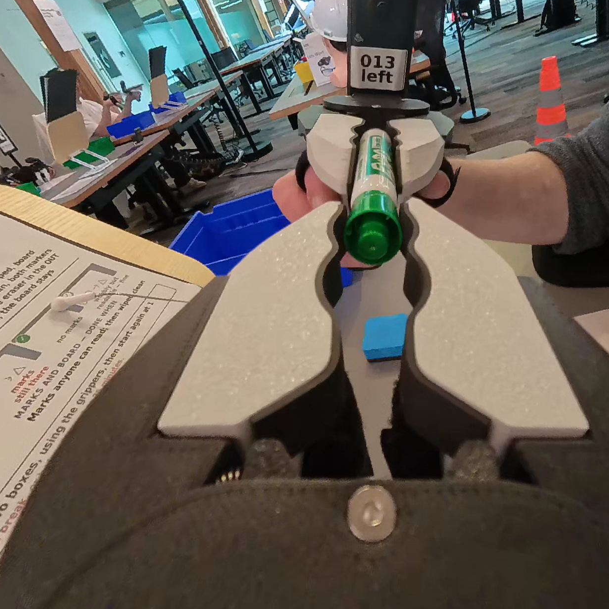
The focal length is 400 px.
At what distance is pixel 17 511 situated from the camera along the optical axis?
0.789ft

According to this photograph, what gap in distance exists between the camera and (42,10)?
362.1 cm

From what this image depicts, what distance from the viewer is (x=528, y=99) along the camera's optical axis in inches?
103.82

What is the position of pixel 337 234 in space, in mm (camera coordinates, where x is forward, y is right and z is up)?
(116, 11, 21)

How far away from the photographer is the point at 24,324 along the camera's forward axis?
0.997 ft

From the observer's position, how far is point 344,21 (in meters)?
1.408

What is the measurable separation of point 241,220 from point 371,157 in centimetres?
61.2

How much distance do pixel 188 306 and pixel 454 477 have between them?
61mm

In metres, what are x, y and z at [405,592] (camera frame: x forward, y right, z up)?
(0.047, 0.012, -0.030)

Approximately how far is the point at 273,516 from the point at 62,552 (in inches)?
1.03

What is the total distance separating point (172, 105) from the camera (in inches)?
139.51

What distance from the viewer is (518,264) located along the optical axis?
45.9 cm

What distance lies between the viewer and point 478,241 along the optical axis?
97 millimetres

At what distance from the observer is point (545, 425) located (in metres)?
0.061

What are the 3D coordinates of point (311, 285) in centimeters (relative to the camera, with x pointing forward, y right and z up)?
(9.1, 0.3, 0.5)
